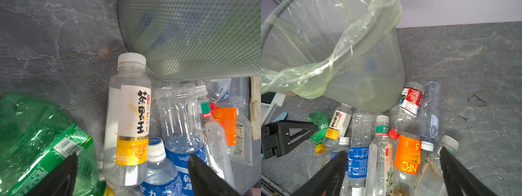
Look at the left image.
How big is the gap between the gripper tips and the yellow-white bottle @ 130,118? Approx. 5.2 centimeters.
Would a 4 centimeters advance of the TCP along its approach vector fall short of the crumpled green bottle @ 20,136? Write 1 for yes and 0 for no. 0
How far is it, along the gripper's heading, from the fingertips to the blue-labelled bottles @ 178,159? Approx. 6.5 centimeters.
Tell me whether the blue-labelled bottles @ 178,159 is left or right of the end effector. Right.
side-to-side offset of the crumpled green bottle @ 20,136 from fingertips Left: 9.6 centimeters.
